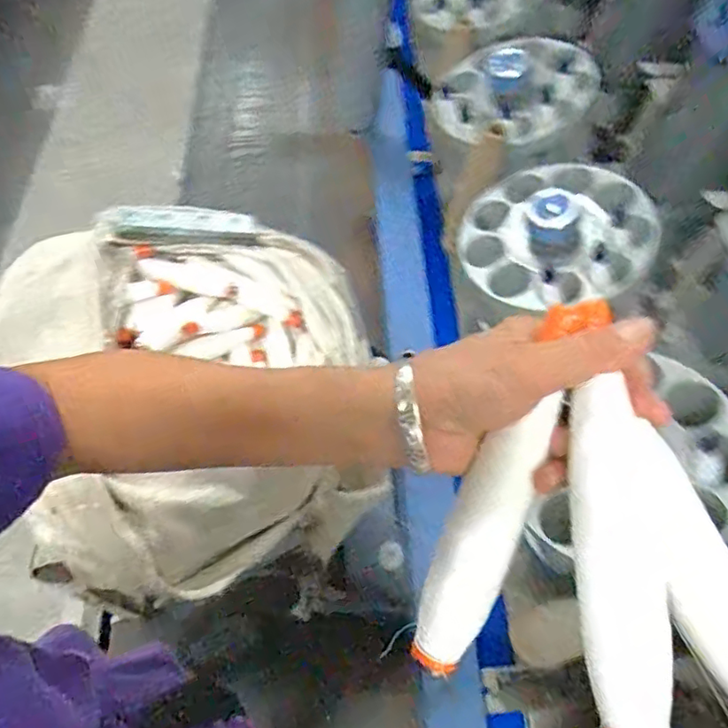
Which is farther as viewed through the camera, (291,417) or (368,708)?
(368,708)

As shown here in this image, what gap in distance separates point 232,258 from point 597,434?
724 millimetres

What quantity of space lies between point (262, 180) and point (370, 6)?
0.668m

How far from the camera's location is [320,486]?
0.766 m

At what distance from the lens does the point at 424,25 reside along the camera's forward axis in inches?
42.25

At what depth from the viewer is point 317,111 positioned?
1.937 metres

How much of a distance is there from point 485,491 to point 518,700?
0.858 meters

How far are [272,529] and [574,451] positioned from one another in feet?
1.836

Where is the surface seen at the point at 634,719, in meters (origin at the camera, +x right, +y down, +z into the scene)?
(0.114, 0.150, 0.245)

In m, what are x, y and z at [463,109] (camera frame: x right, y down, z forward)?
(0.155, -0.397, 0.906)

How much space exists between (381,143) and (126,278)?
1.222 m

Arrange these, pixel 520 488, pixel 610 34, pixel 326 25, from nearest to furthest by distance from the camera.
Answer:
pixel 520 488 → pixel 610 34 → pixel 326 25

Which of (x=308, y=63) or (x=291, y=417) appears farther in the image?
(x=308, y=63)

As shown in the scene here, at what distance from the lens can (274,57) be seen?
205.4 centimetres

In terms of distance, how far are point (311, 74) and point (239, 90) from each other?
29.2 cm

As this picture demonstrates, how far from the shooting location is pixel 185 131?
2.086 metres

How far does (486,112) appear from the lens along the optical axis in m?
0.897

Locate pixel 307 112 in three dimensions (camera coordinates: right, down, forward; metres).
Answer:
(-0.188, -0.840, 1.945)

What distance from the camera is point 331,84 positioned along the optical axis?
1892mm

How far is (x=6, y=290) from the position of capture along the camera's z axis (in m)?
0.778

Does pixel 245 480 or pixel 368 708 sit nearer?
pixel 245 480

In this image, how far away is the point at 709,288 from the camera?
84.7cm

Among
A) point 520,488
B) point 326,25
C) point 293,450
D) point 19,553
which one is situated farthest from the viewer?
point 326,25
